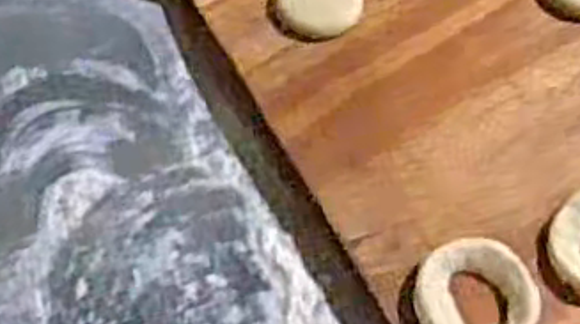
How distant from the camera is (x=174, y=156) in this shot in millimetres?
688

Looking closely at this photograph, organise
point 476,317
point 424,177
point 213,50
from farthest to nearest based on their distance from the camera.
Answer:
point 213,50 → point 424,177 → point 476,317

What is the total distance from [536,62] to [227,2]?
209 millimetres

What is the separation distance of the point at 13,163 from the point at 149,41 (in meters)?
0.124

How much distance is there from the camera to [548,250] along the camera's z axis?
2.006 ft

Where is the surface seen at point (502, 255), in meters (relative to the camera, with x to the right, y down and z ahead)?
(0.121, 0.053, 0.602)

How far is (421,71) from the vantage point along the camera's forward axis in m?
0.679

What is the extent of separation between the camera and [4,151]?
2.280 ft

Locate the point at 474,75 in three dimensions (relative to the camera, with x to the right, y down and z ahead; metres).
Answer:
(0.118, -0.056, 0.678)

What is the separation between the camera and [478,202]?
63.8 cm

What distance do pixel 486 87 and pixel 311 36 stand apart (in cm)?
11.9

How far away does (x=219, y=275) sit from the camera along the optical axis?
63.9cm

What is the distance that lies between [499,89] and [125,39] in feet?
0.840

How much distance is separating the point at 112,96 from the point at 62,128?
39 mm

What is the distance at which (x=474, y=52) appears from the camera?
2.252 ft

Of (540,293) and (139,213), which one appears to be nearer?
(540,293)

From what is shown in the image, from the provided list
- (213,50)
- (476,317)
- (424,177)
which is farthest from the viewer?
(213,50)

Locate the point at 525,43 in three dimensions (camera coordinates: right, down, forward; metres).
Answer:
(0.154, -0.078, 0.688)

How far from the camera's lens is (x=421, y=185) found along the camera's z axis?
643 millimetres

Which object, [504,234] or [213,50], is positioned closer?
[504,234]

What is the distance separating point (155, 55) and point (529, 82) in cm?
25.1

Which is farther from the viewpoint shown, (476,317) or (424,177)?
(424,177)

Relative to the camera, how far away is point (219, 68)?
716 mm
